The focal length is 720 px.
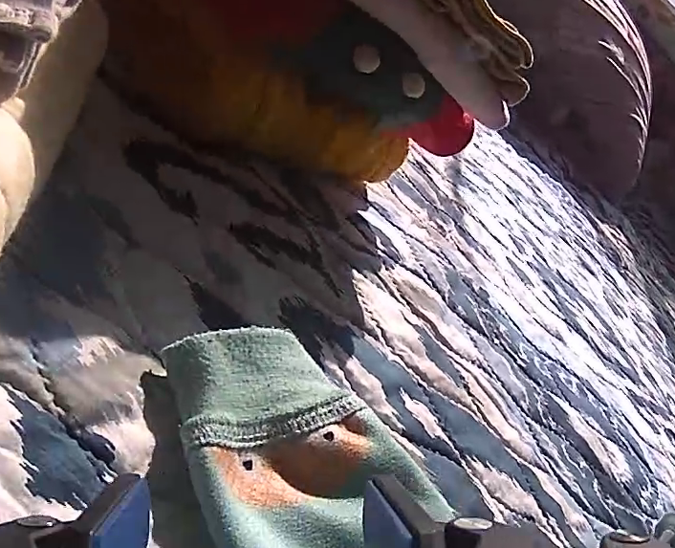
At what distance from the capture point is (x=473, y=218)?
550 mm

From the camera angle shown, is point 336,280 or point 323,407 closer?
point 323,407

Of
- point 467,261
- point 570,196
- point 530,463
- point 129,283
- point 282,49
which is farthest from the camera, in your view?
point 570,196

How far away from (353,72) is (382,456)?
0.177 meters

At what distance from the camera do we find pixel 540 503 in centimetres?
30.9

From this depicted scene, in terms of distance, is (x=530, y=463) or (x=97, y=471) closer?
(x=97, y=471)

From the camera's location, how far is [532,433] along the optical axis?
0.358m

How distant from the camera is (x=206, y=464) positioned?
0.178 metres

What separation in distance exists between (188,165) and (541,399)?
0.241 metres

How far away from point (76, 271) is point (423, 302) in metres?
0.200

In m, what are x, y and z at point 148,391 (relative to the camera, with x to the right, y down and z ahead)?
(-0.052, 0.032, 0.191)

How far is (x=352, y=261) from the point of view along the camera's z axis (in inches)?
13.19

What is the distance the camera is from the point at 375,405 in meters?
0.267

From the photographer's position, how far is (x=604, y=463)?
39.9 cm

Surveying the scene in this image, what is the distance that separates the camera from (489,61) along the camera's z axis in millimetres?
350

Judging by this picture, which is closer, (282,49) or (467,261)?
(282,49)

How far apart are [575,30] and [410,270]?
3.012ft

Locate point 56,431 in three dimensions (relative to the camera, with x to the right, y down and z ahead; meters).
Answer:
(-0.068, 0.038, 0.161)

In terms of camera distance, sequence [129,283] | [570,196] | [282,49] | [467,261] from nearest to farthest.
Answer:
[129,283] < [282,49] < [467,261] < [570,196]

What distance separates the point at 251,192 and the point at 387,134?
98 millimetres

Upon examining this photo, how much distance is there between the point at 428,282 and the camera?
38.9cm

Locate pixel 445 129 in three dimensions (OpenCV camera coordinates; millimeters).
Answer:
(59, -79, 382)

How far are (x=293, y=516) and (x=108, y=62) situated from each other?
21.6 centimetres
